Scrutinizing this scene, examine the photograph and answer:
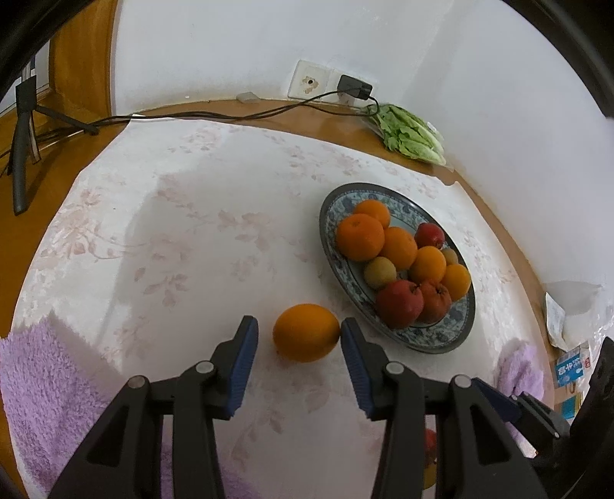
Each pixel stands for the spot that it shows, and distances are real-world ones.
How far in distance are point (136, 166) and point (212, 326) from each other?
175 mm

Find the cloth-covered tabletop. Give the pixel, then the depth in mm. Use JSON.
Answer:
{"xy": [200, 238], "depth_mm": 152}

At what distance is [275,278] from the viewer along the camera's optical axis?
153mm

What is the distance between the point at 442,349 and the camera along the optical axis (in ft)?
0.452

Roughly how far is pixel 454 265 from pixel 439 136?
44.4 centimetres

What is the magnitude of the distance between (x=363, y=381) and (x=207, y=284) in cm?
10.4

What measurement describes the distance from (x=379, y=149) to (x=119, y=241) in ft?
1.356

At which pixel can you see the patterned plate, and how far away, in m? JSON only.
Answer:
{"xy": [441, 338], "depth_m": 0.153}

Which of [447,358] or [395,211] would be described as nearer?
[447,358]

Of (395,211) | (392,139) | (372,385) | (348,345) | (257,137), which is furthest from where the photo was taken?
(392,139)

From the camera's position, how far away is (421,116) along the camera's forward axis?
21.28 inches

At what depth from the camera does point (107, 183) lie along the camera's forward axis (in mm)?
151

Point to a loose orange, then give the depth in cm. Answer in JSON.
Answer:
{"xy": [306, 332], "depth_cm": 10.5}

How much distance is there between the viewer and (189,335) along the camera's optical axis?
115mm

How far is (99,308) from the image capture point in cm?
10.1

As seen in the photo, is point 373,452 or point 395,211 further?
point 395,211

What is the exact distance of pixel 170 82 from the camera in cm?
24.4

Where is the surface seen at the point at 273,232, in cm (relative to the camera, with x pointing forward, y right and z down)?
(17.5, -1.8, -2.2)

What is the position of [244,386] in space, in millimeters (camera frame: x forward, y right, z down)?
(81, -21, 48)

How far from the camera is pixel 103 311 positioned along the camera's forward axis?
101 mm
